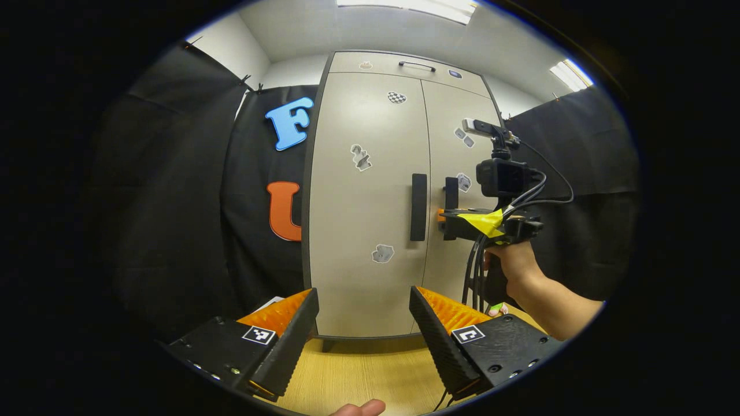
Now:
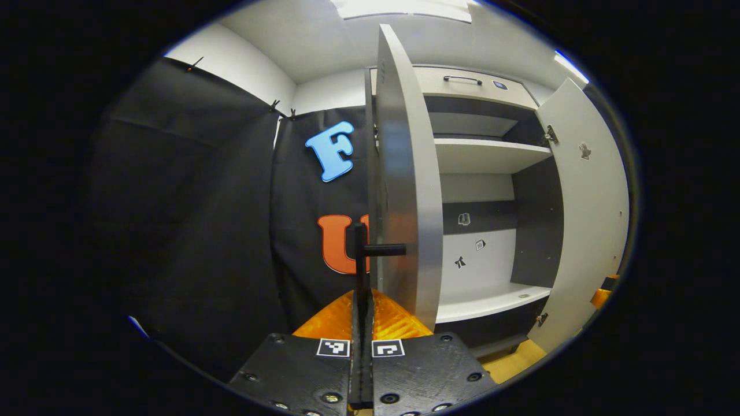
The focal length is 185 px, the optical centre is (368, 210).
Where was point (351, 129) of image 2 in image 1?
[311, 104]
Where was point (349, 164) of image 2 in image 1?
[303, 135]
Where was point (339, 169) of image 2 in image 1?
[293, 139]
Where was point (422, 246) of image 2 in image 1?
moved
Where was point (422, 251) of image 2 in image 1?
moved
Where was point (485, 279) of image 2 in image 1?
hidden
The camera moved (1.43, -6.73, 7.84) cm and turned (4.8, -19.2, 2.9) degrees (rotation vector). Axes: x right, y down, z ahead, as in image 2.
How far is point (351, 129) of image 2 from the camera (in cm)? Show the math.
Same point in image 1: (311, 104)
Lens distortion: too large to triangulate
Depth ≈ 56.8 cm
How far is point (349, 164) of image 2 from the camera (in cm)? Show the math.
Same point in image 1: (303, 135)
Lens distortion: too large to triangulate
Depth ≈ 55.5 cm
